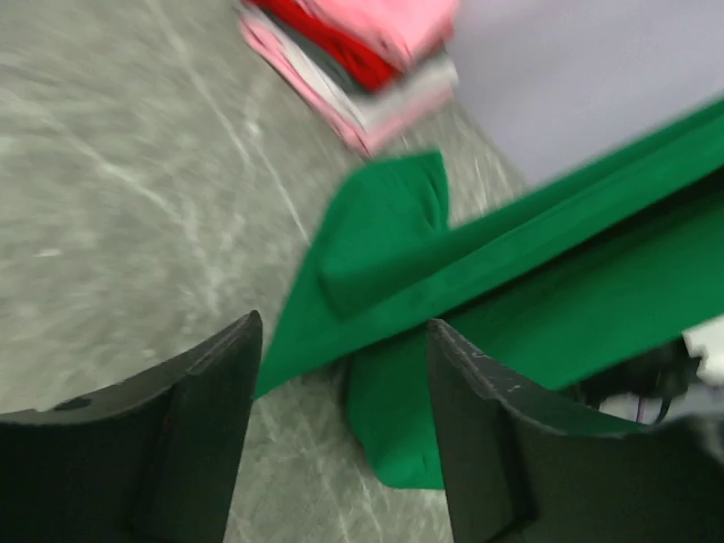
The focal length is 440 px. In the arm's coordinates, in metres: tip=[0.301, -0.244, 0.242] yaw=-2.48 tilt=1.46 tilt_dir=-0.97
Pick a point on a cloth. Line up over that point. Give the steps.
Cloth: at (365, 121)
Spot straight below the gripper: (201, 443)
Offset right in the image ≈ 0.104 m
Offset up in the image ≈ 0.359 m
Image right, in the arm's axes = (cos(yaw), sin(yaw)) = (cos(-2.48), sin(-2.48)) = (-0.789, -0.614)
Image up, in the arm's axes = (-sin(yaw), cos(yaw)) = (0.614, -0.789)
Move = offset right × image right + offset up × image up = 0.104 × (-0.789, -0.614) + 0.359 × (0.614, -0.789) = (0.138, -0.347) m
Target = tip + move = (0.301, -0.244) + (0.138, -0.347) = (0.439, -0.591) m
Length of the move = √(0.138² + (-0.347)²) = 0.373 m
Lined up already (within 0.02 m)? 0.373 ≥ 0.02, so no
